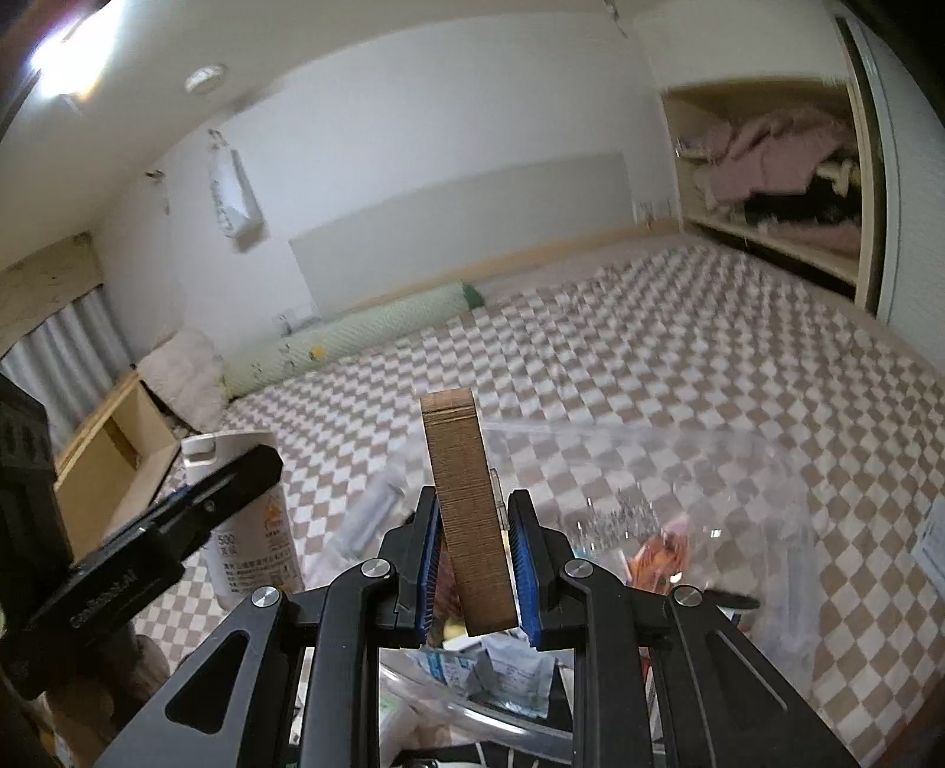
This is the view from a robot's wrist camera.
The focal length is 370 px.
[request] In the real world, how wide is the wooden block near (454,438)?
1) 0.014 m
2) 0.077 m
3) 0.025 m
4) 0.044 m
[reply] 1
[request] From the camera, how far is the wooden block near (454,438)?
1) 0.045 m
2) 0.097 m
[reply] 2
